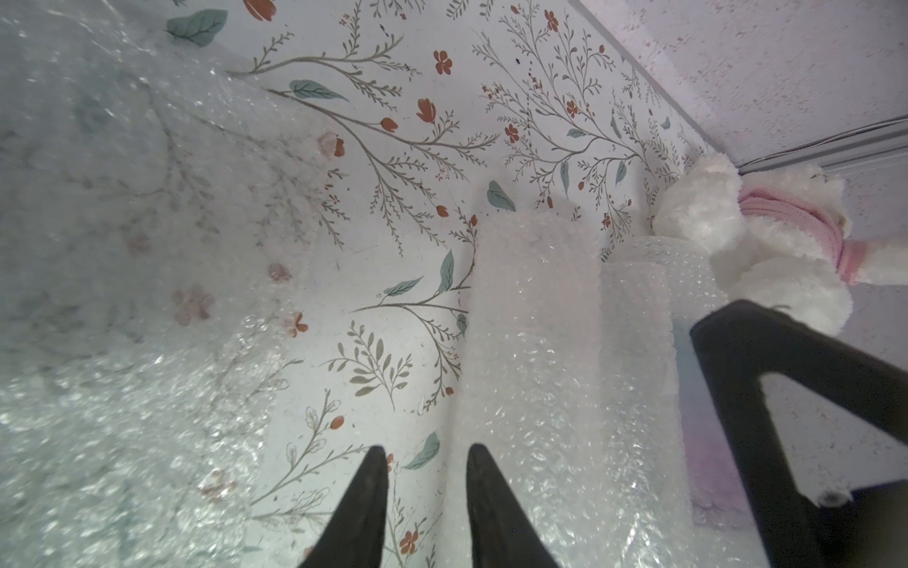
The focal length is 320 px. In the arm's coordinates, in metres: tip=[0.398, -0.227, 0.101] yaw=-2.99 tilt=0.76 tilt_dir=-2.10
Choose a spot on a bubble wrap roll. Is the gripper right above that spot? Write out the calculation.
Bubble wrap roll: at (531, 345)
Going straight down, the gripper lands at: (345, 394)
Error right in the picture ~ 0.093 m
Error up in the picture ~ 0.023 m
Picture right, in the arm's axes = (cos(yaw), sin(yaw)) = (cos(-2.99), sin(-2.99)) = (-0.989, -0.151)
Picture up, in the arm's axes = (-sin(yaw), cos(yaw)) = (0.151, -0.989)
Move = error right * picture right + error up * picture up = 0.093 * (-0.989, -0.151) + 0.023 * (0.151, -0.989) = (-0.089, -0.037) m
Goal = tip + move = (0.398, -0.227) + (-0.089, -0.037) = (0.309, -0.264) m
Distance to move = sqrt((-0.089)**2 + (-0.037)**2) = 0.096 m
Lined up (within 0.02 m)? 0.096 >= 0.02, so no
